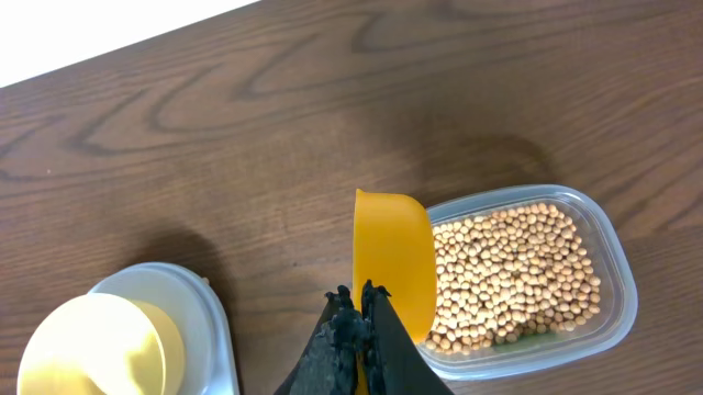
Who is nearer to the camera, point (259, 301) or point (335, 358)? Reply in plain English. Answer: The closer one is point (335, 358).
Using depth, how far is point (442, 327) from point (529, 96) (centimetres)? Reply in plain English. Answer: Best guess: 23.8 centimeters.
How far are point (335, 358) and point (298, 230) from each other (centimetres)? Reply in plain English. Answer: It's about 28.5 centimeters.
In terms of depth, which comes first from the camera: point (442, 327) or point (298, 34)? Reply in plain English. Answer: Point (442, 327), it seems.
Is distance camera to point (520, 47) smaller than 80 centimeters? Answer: Yes
